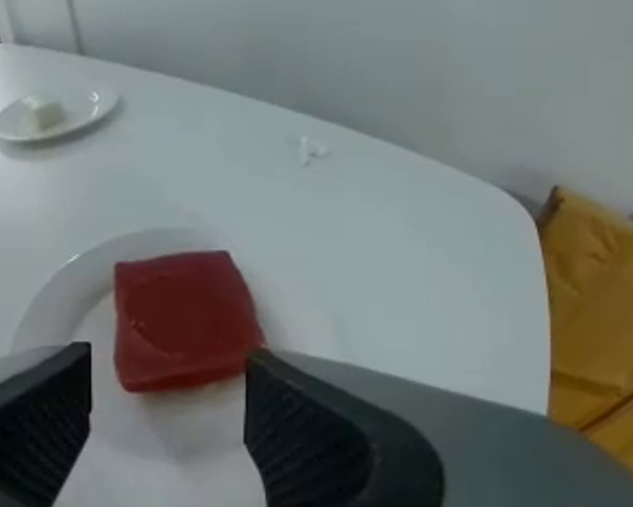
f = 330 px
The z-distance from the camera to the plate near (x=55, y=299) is 13.7 cm.
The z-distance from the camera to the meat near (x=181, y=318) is 13.1 cm.
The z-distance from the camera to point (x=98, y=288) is 14.9 cm.
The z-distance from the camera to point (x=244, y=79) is 43.7 cm.
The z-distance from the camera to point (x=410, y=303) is 19.4 cm.
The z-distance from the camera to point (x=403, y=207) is 24.6 cm.
